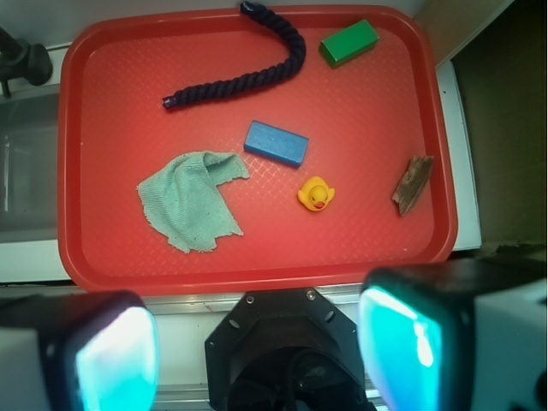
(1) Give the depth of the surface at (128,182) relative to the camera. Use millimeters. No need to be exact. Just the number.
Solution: 283
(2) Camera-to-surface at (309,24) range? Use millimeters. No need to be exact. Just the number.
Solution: 303
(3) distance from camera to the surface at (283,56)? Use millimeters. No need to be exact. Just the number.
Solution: 301
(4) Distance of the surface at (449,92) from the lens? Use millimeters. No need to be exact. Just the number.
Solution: 310
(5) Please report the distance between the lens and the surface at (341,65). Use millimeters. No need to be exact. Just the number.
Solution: 302
